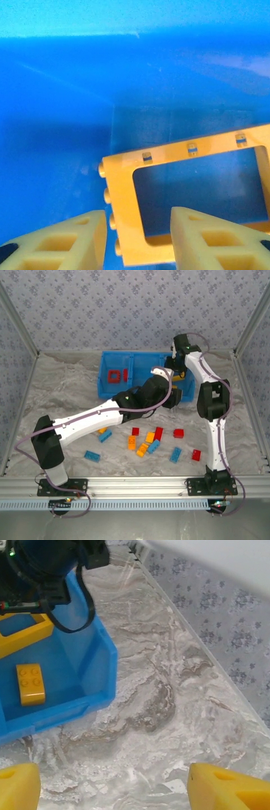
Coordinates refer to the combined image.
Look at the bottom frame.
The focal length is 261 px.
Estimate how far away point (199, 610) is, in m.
0.614
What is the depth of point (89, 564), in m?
0.193
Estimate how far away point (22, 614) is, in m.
0.427
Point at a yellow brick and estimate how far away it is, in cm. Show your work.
Pixel: (30, 684)
Edges: (28, 663), (34, 705)
Size in pixels = √((34 - 28)² + (705 - 663)²) = 42 px
Actual size ≈ 6.1 cm
Depth = focal length × actual size / size in pixels = 261 × 6.1 / 42 = 37.9 cm
